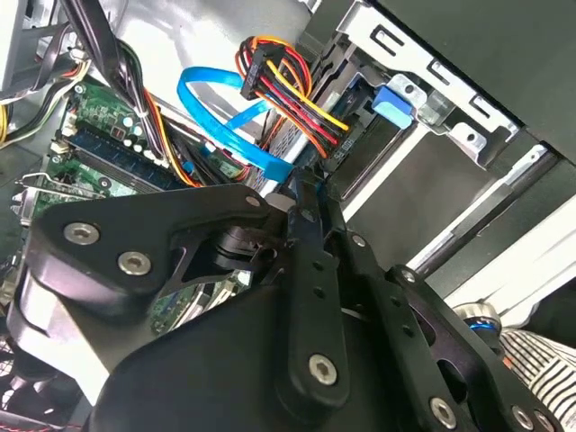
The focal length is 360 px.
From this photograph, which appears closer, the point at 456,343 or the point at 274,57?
the point at 456,343

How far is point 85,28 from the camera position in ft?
0.538

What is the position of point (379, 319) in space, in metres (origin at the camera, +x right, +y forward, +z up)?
(0.022, 0.086, -0.025)

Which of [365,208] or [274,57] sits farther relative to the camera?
[365,208]

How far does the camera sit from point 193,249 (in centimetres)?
9.5

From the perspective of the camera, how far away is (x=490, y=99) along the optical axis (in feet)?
0.433

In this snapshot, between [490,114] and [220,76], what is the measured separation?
0.127 metres

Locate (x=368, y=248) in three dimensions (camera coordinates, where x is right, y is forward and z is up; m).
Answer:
(0.029, 0.124, -0.012)

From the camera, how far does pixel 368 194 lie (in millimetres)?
172

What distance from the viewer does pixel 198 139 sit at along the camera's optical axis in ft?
0.861

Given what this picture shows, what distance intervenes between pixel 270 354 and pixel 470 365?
5.8 cm

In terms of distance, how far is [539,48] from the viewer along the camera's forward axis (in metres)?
0.119

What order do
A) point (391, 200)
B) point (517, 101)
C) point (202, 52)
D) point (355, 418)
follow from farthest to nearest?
point (202, 52), point (391, 200), point (517, 101), point (355, 418)

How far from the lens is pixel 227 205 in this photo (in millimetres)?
103

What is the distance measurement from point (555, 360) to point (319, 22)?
0.789 metres

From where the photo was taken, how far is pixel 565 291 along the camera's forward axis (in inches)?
25.74

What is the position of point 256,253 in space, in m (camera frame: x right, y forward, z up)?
(-0.009, 0.110, -0.012)

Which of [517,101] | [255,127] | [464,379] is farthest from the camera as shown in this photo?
[255,127]

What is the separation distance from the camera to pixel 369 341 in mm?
86

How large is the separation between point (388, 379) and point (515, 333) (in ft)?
2.612

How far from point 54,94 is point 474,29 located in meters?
0.297

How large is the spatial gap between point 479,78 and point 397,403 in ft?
0.365

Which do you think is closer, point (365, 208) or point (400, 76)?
point (400, 76)
